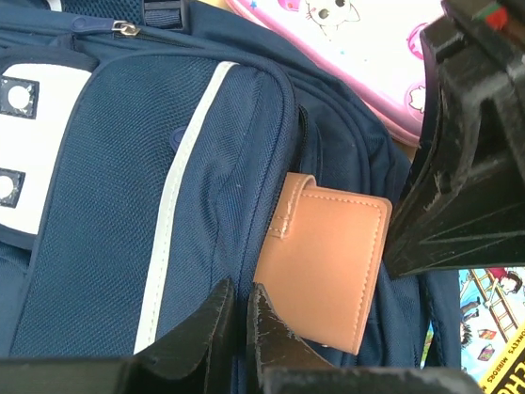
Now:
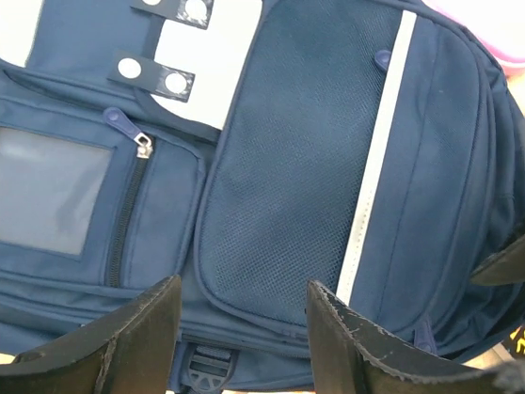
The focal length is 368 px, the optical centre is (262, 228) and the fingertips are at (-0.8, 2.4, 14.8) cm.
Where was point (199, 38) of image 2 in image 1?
[26, 129]
